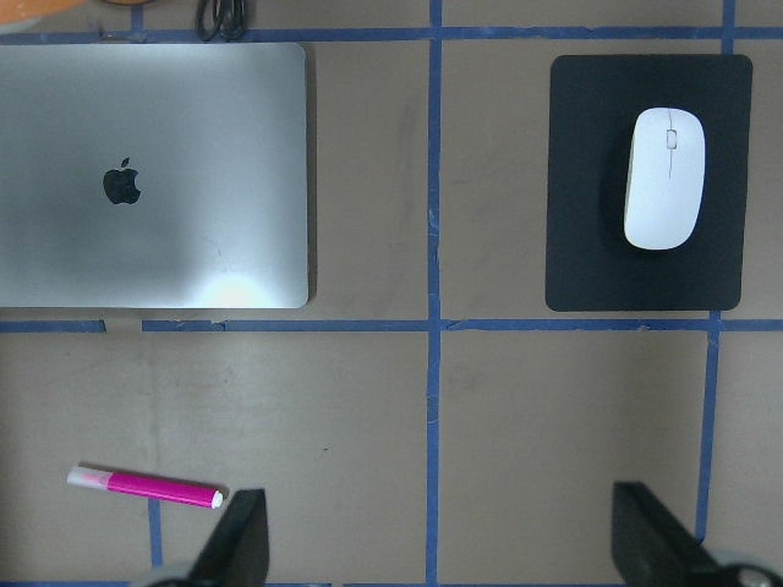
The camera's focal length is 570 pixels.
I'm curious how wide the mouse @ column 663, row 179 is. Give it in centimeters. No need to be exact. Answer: 6 centimeters
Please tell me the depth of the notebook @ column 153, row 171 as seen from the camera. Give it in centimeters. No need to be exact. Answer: 46 centimeters
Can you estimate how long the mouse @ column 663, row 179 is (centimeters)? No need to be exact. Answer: 11 centimeters
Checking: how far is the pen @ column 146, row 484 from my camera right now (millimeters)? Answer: 490 millimeters
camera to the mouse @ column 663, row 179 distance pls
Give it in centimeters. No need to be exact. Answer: 44 centimeters
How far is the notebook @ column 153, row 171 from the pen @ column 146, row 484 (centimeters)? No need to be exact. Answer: 27 centimeters
